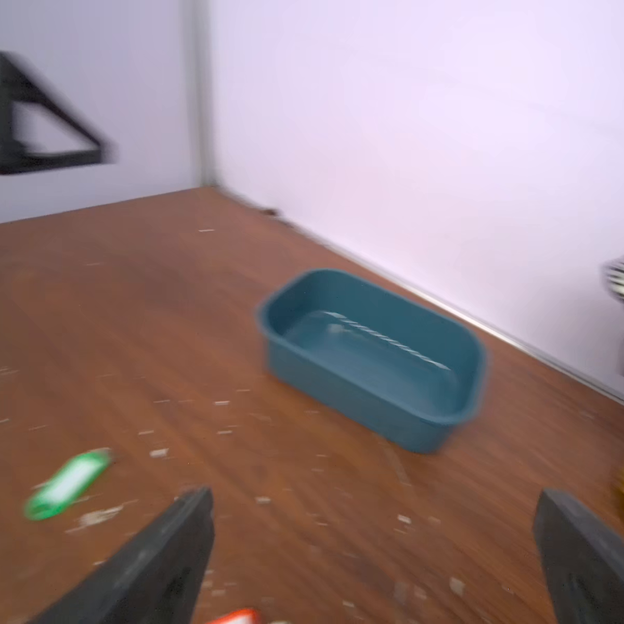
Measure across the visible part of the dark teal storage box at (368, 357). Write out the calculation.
True span ≈ 16.4 cm
Opposite edges: (339, 411), (402, 297)
Apparent span = √((402 - 339)² + (411 - 297)²) = 130 px
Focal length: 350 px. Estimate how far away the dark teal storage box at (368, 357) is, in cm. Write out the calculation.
Depth = focal length · true span / apparent span = 350 · 16.4 / 130 = 44.2 cm
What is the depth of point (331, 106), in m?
0.603
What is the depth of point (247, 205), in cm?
80.6
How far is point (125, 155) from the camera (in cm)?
64.9
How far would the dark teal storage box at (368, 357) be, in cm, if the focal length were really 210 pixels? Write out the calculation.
Depth = focal length · true span / apparent span = 210 · 16.4 / 130 = 26.5 cm
